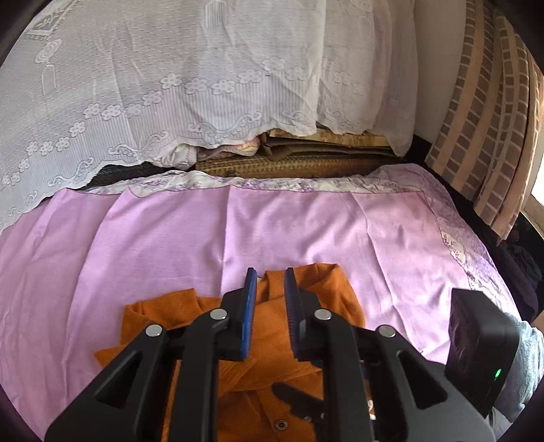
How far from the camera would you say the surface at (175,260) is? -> 29.6 centimetres.
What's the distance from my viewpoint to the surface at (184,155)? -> 47.4 centimetres.
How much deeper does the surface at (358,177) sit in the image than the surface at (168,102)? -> 17.0 centimetres.
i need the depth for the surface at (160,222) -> 33.4 centimetres.
